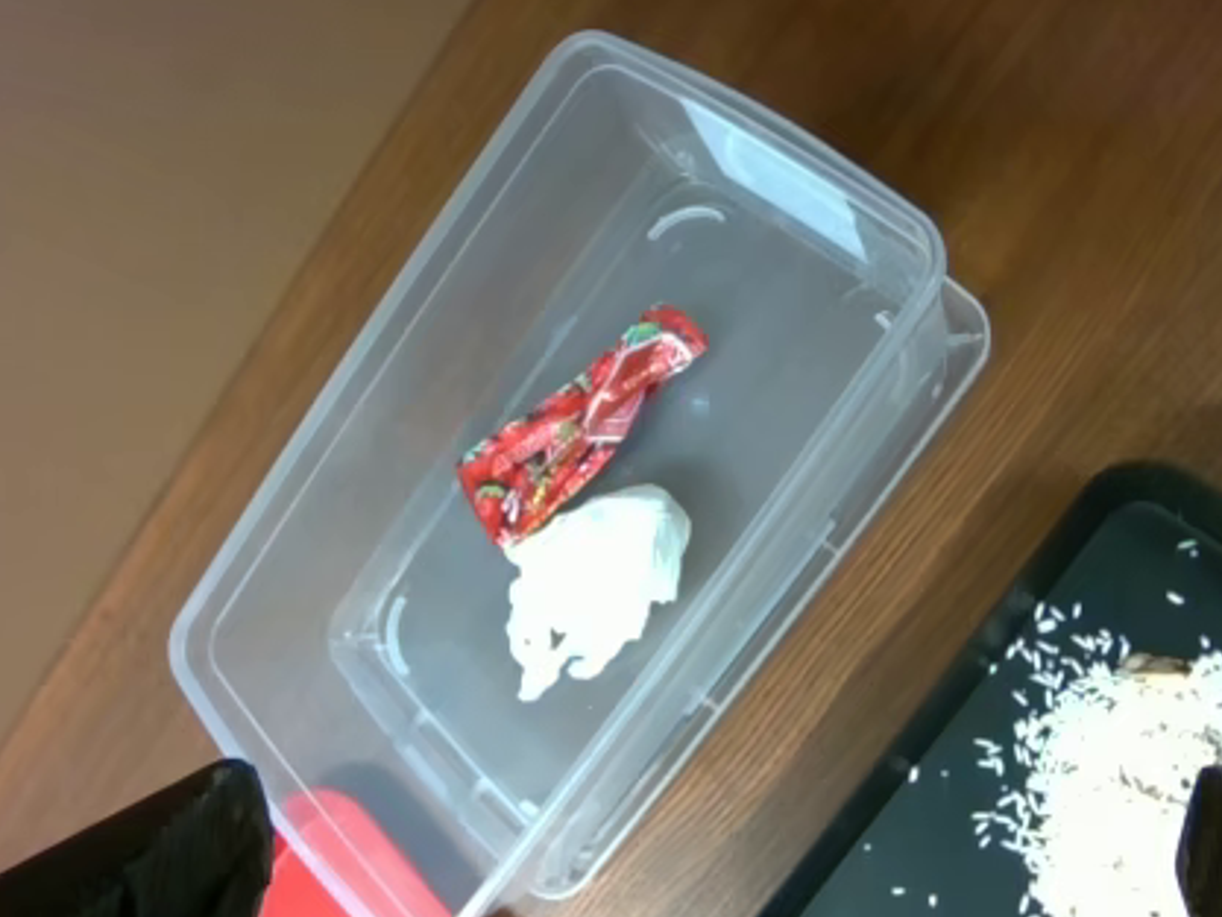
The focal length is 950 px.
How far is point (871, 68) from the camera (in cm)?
43.1
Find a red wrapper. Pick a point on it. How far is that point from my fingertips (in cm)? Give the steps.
Where the fingertips would meet: at (722, 808), depth ≈ 9.5 cm
Red wrapper: at (528, 467), depth ≈ 43.9 cm
Ahead = object depth - fingertip depth = 43.9 - 9.5 = 34.4 cm
Right of the fingertips ≈ -9.0 cm
Down from the fingertips ≈ -3.1 cm
Straight-line distance = √(ahead² + right² + down²) = √(34.4² + (-9.0)² + (-3.1)²) = 35.7 cm
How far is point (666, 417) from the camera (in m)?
0.438
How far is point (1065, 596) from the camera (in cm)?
36.5
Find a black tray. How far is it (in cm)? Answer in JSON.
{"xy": [1153, 537], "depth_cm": 35.6}
